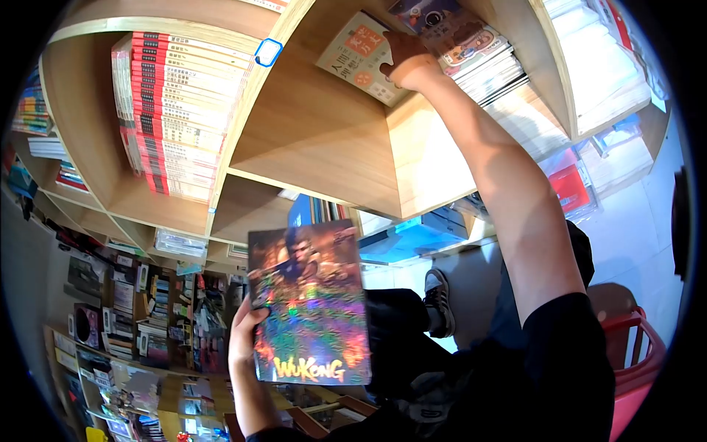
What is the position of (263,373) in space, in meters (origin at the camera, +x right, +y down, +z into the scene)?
(-0.133, 0.247, 0.296)

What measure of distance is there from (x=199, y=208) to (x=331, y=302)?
0.53 meters

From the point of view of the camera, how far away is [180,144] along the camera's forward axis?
0.35m

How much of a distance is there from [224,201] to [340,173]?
1.349 feet

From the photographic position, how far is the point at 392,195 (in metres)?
0.50

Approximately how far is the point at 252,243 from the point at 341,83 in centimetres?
47.8

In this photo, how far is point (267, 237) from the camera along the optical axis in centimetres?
35.9

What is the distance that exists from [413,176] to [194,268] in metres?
1.29

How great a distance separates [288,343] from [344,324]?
0.310 ft

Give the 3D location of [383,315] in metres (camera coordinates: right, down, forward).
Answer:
(0.100, 0.233, 0.534)

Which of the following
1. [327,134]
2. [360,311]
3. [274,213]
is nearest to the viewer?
[360,311]

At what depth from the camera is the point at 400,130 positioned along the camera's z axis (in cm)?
53.9

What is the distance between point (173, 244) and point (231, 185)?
1.009 ft

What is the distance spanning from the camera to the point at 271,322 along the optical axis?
319 mm

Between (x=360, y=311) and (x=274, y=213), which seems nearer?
(x=360, y=311)

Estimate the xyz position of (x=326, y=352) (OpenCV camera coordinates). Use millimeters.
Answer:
(-26, 189, 294)

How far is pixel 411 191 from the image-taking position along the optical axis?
47.9cm

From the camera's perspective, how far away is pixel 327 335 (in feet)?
0.99

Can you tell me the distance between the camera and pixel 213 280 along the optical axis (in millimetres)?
1526

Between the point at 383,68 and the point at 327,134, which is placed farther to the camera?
the point at 327,134

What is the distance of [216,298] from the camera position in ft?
5.03

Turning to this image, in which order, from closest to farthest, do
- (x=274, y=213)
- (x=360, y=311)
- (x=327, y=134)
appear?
1. (x=360, y=311)
2. (x=327, y=134)
3. (x=274, y=213)
